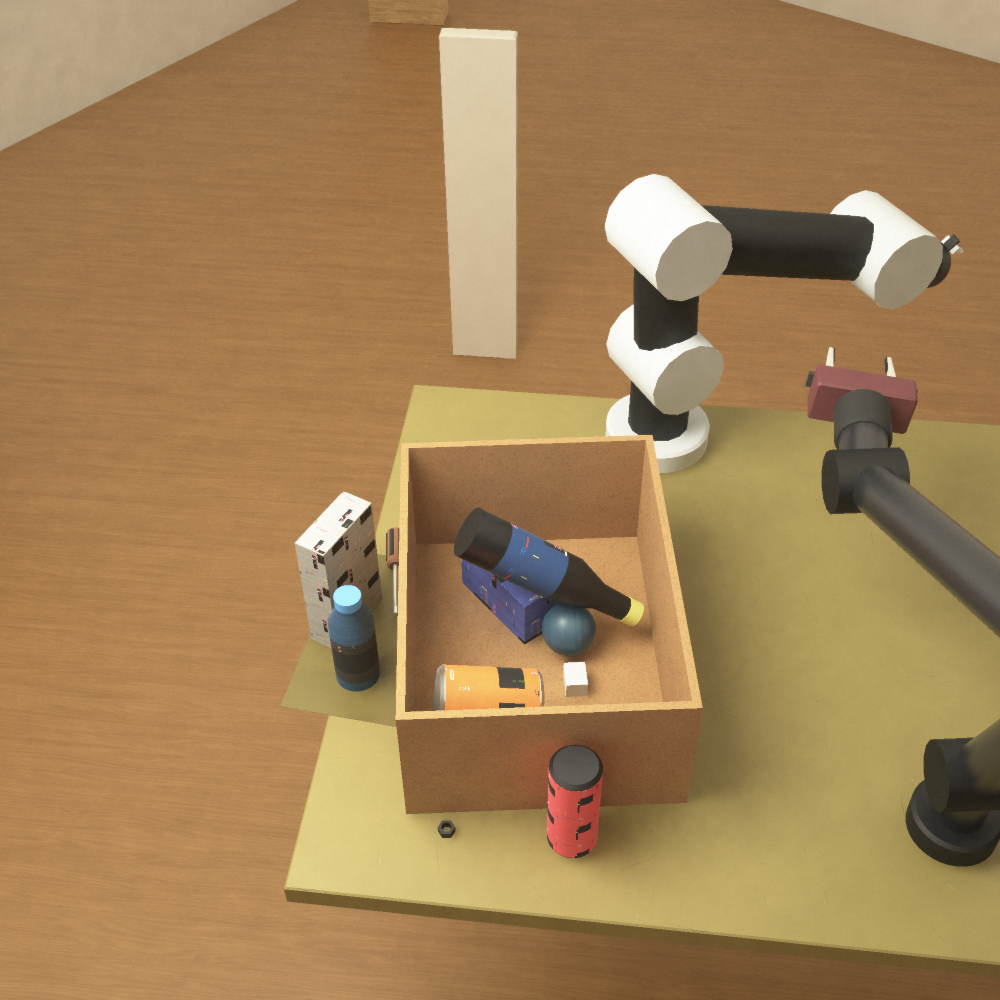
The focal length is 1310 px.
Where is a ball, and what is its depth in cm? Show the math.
Location: (568, 630)
Edge pixels: (542, 630), (595, 630)
Apparent span = 595 - 542 = 53 px
Physical span ≈ 6.1 cm
Distance = focal length * physical span / apparent span = 1310 * 6.1 / 53 = 150.8 cm
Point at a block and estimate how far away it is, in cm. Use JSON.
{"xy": [575, 679], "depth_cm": 148.4}
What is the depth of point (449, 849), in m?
1.36
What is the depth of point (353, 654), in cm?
145.7
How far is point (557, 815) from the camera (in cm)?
130.1
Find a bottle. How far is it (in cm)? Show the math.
Location: (353, 641)
Edge pixels: (330, 641), (375, 635)
Apparent span = sqrt((375 - 330)^2 + (641 - 635)^2) = 45 px
Physical span ≈ 5.1 cm
Distance = focal length * physical span / apparent span = 1310 * 5.1 / 45 = 148.5 cm
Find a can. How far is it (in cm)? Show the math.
Location: (574, 800)
Edge pixels: (548, 800), (599, 802)
Apparent span = sqrt((599 - 548)^2 + (802 - 800)^2) = 51 px
Physical span ≈ 5.0 cm
Distance = focal length * physical span / apparent span = 1310 * 5.0 / 51 = 128.4 cm
